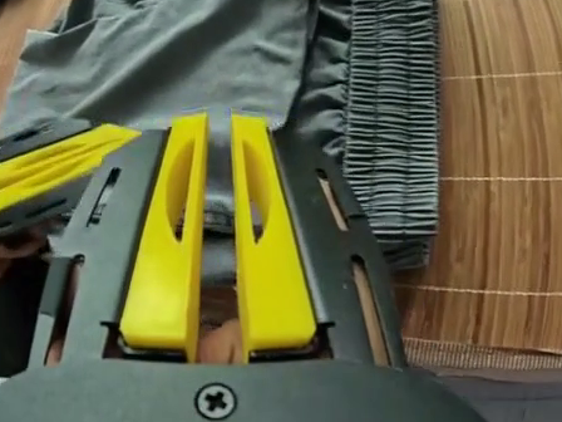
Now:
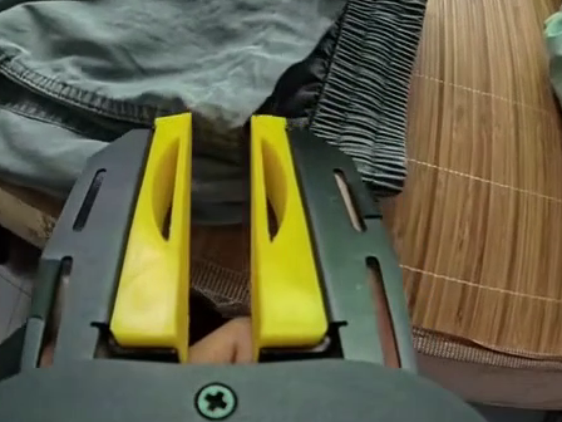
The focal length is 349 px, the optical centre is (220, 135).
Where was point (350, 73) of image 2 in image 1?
[369, 116]
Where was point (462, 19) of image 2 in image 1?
out of view
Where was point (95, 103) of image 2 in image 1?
hidden
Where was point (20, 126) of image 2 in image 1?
hidden
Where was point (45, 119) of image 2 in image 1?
hidden
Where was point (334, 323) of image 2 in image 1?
on the gripper
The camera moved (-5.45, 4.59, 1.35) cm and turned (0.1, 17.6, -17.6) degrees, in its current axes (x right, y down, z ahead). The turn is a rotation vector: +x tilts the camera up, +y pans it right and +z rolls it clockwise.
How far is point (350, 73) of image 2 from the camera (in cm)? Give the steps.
In image 1: (369, 116)
Lens distortion: too large to triangulate
Depth ≈ 20.9 cm
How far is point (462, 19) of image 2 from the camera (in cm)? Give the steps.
In image 1: out of view, so can't triangulate
Depth ≈ 25.2 cm
